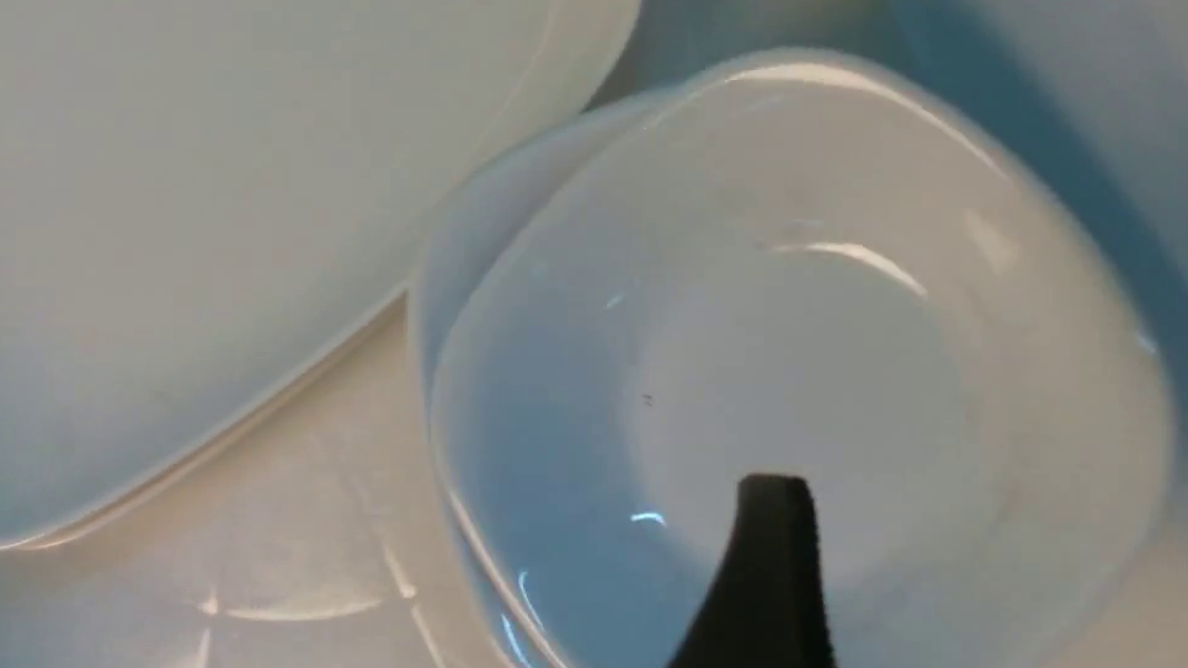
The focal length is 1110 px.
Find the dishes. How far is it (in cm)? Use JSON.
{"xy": [789, 330], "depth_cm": 23.1}
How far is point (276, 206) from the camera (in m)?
0.27
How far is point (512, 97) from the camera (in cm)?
26.0
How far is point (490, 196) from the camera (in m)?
0.22
